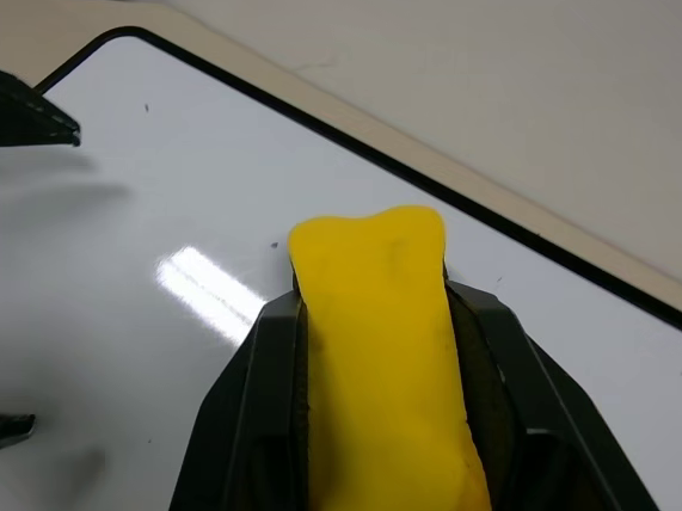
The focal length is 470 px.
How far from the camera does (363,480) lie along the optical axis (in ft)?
0.244

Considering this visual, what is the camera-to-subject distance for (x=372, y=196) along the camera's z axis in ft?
0.401

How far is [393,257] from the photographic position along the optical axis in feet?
0.320

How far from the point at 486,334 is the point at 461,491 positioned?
0.079ft

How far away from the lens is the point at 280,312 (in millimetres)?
86

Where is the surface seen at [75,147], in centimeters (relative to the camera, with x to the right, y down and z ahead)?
(-7.5, -3.0, 13.0)

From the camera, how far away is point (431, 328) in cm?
8.8

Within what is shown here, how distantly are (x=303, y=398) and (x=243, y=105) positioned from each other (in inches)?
3.62

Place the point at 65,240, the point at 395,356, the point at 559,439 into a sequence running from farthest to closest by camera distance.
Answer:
the point at 65,240, the point at 395,356, the point at 559,439

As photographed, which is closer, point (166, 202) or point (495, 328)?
point (495, 328)

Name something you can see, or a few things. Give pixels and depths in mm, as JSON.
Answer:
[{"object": "yellow eraser", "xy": [386, 369], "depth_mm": 83}]

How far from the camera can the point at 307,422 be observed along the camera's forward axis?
77 mm

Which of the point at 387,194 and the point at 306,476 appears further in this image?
the point at 387,194

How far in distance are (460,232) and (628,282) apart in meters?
0.041

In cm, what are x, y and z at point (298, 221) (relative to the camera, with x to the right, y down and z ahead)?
(-1.1, -0.9, 12.1)

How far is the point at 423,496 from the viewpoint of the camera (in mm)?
71

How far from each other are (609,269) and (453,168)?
0.153 feet

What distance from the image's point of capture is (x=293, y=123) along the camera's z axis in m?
0.133
